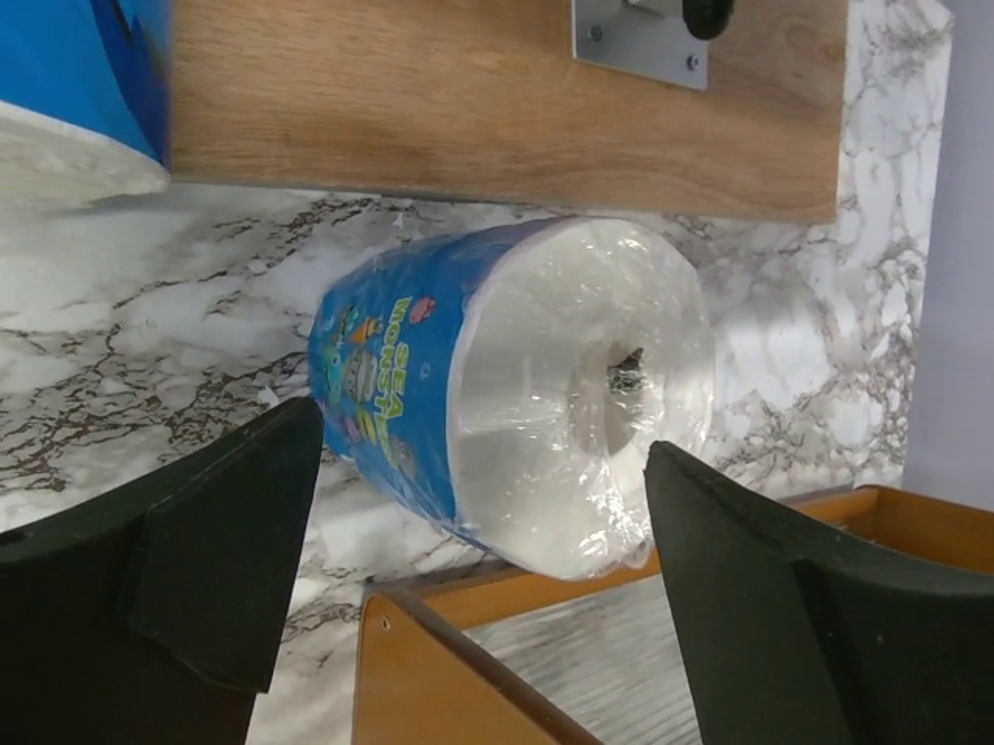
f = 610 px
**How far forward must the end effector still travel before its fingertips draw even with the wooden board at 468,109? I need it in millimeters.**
157 millimeters

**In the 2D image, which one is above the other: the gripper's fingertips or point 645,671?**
the gripper's fingertips

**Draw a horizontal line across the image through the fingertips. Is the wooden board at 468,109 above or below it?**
above

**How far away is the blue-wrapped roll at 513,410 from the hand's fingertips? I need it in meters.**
0.019 meters

